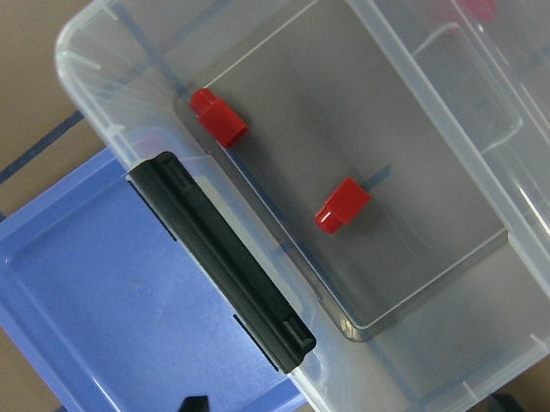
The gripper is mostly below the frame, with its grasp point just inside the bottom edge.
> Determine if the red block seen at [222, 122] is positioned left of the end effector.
Yep.
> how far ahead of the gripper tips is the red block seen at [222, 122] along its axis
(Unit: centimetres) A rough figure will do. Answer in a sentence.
The axial distance from the jaws to the red block seen at [222, 122] is 29 centimetres.
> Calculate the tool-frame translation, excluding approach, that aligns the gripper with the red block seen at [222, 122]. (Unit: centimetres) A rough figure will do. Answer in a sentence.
It's 10 centimetres left and 14 centimetres up in the gripper's frame.
